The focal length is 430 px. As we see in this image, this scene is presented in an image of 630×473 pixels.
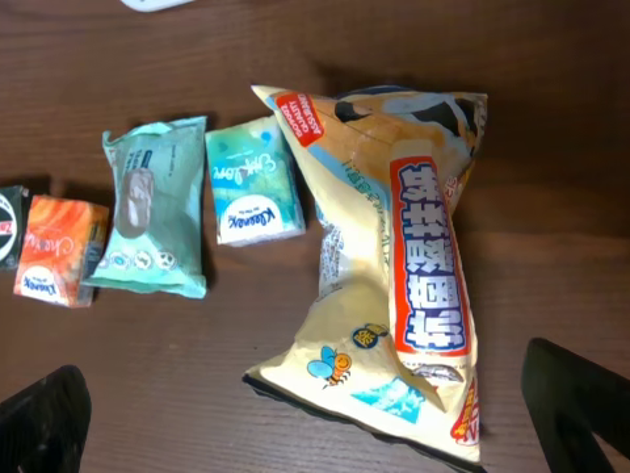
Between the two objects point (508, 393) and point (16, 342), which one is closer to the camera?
point (508, 393)

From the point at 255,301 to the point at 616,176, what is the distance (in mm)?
219

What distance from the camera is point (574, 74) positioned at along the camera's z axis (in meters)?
0.25

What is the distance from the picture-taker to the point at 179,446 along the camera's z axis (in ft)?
0.92

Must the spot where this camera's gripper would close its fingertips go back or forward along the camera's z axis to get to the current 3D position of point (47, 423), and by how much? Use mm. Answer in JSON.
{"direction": "back", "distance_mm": 17}

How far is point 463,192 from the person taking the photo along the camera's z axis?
0.26 metres

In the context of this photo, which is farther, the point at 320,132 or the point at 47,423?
the point at 320,132

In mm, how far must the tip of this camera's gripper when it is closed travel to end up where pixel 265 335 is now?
183

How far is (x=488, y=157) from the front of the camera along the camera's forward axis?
0.834 ft

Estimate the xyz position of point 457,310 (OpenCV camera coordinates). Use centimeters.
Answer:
(5.9, 3.1, 18.1)

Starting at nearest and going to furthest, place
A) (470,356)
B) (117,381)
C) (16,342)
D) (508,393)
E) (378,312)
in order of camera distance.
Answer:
(470,356), (378,312), (508,393), (117,381), (16,342)

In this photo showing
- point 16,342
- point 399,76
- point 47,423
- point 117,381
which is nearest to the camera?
point 47,423

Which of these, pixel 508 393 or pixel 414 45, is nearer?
pixel 508 393

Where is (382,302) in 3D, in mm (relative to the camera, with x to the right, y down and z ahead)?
(33, 33, 212)

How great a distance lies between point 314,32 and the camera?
11.35 inches

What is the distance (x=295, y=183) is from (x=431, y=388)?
0.456ft

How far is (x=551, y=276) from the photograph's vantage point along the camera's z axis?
0.24 metres

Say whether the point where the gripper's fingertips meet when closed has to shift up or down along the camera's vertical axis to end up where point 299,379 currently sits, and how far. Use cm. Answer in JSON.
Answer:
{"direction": "down", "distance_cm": 2.7}

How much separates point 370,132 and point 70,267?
0.731ft

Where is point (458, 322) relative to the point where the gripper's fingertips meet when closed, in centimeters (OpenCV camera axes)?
(6.5, 0.1, 8.5)

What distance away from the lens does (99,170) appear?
1.040 feet

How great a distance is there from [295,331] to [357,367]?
94 mm

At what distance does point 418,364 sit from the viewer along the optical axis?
18.1 cm

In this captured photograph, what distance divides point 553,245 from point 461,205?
0.173 ft

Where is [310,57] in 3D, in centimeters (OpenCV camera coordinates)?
(-0.3, -12.1, 28.7)

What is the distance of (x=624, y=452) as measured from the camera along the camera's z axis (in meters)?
0.07

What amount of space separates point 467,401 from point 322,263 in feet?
0.35
